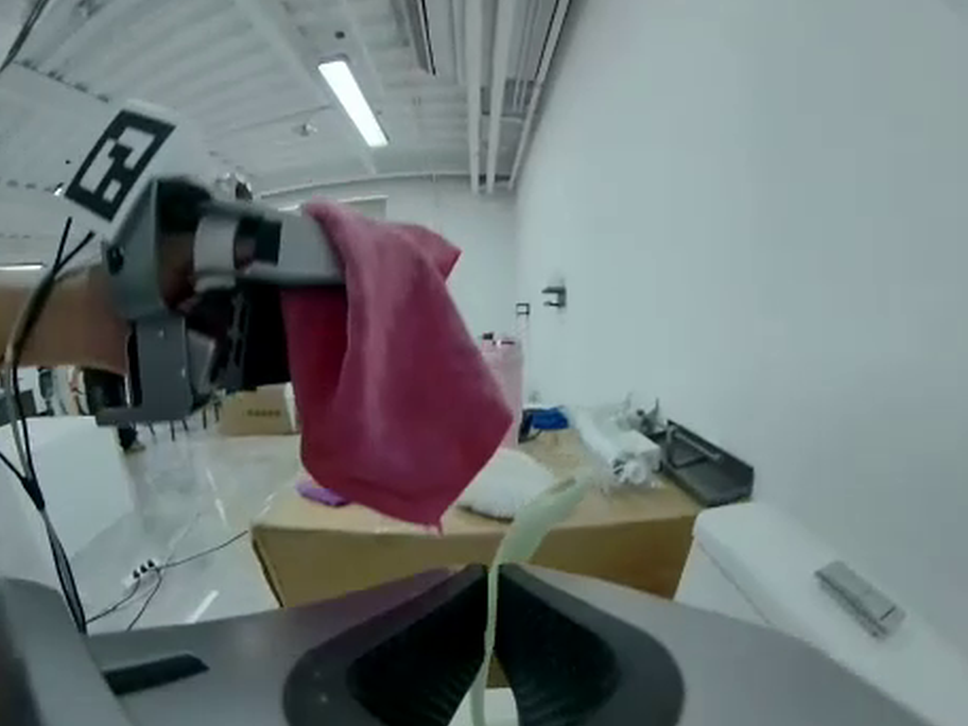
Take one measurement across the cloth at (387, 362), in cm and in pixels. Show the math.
True size ≈ 9.3 cm
Endpoints: (291, 375), (478, 350)
Size in the image = sqrt((478 - 291)^2 + (375 - 350)^2) = 189 px
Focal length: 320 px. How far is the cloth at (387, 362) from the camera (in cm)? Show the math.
Distance = focal length * true size / size in the image = 320 * 9.3 / 189 = 15.7 cm
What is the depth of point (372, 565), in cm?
42.6
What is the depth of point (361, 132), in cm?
205.1
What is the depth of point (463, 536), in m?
0.422
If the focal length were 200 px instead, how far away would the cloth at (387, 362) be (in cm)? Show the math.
Distance = focal length * true size / size in the image = 200 * 9.3 / 189 = 9.8 cm
